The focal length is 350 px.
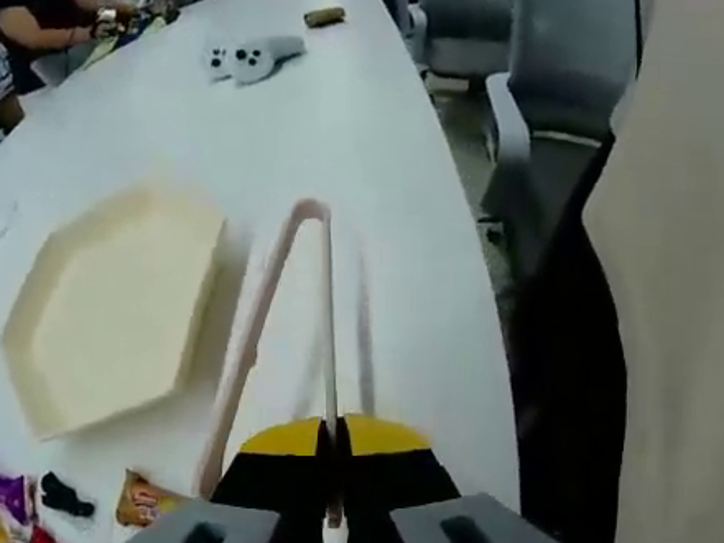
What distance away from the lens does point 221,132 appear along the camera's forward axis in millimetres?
335

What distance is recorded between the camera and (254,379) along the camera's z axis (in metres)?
0.182

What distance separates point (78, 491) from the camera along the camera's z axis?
5.17 inches

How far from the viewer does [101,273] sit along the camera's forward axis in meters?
0.225

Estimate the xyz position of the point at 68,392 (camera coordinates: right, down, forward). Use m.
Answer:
(-0.199, 0.089, 0.167)

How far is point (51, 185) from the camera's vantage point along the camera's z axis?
33.5 centimetres

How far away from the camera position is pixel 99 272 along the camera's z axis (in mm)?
227

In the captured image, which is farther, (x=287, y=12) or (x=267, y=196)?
(x=287, y=12)

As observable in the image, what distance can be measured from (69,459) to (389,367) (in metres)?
0.219

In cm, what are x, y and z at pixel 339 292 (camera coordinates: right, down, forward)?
(-1.3, 1.2, 21.1)

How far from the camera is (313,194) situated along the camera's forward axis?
0.262m

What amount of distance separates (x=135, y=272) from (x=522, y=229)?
0.617m

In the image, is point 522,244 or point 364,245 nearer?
point 364,245

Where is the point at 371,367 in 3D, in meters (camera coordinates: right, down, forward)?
(0.005, 0.052, 0.183)

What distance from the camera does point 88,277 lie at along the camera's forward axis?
224 millimetres

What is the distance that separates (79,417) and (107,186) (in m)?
0.263

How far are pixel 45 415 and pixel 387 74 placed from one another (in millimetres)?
481

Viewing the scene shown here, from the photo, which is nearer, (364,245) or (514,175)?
(364,245)

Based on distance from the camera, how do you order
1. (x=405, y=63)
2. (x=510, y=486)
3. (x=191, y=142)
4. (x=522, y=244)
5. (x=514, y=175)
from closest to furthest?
(x=510, y=486)
(x=191, y=142)
(x=405, y=63)
(x=514, y=175)
(x=522, y=244)

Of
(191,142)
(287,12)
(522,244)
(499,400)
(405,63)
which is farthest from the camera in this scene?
(287,12)

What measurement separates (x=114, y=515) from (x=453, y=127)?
171.6 centimetres

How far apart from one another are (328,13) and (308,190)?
504mm

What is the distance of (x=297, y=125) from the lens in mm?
326
